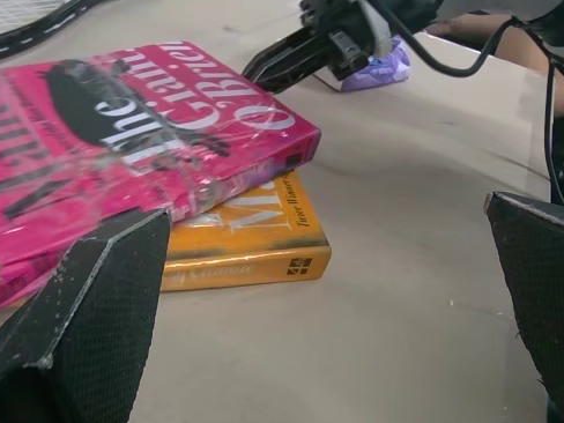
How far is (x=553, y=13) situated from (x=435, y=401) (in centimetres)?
27.0

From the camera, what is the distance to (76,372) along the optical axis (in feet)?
0.20

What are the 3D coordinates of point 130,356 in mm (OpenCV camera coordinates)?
(-25, 24, 77)

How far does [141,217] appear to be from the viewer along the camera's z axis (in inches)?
3.50

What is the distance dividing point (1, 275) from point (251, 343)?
0.365 feet

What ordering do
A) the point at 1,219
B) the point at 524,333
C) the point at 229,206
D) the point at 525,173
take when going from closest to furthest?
1. the point at 524,333
2. the point at 1,219
3. the point at 229,206
4. the point at 525,173

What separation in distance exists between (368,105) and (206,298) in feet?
0.94

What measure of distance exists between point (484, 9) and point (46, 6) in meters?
0.45

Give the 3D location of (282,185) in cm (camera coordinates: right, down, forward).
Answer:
(0.1, -1.7, 28.6)

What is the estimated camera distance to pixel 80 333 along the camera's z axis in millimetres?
63

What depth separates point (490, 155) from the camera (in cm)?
40.9

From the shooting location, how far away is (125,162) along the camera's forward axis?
9.65 inches

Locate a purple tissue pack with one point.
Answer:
(376, 68)

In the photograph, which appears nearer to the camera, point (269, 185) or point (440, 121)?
point (269, 185)

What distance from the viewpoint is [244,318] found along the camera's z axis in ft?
0.76

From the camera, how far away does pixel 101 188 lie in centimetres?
22.7

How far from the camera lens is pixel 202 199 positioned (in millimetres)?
244

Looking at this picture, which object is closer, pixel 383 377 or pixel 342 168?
pixel 383 377
